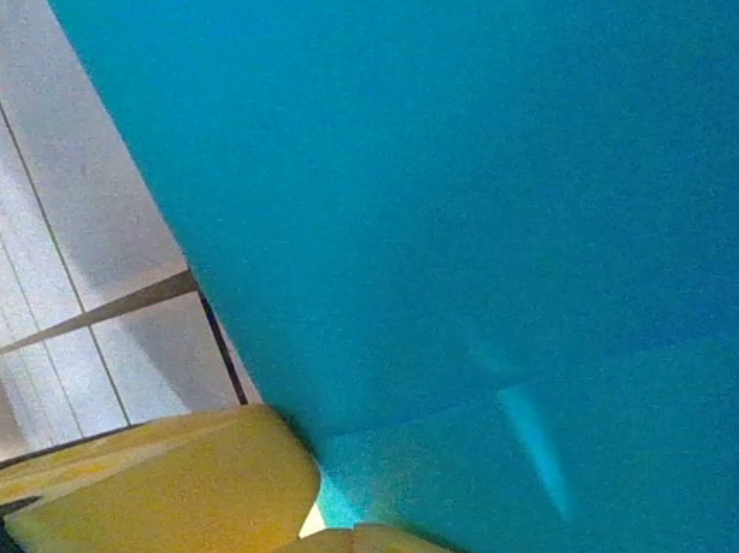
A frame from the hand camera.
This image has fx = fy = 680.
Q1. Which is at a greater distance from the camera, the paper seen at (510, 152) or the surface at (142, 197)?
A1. the surface at (142, 197)

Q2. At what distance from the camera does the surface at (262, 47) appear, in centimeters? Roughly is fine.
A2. 7 cm

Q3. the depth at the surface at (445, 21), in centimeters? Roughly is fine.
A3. 6 cm

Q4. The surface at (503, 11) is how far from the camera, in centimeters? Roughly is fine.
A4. 5 cm

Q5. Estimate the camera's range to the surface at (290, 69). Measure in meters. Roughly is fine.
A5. 0.07 m

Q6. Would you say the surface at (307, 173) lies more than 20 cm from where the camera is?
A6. no

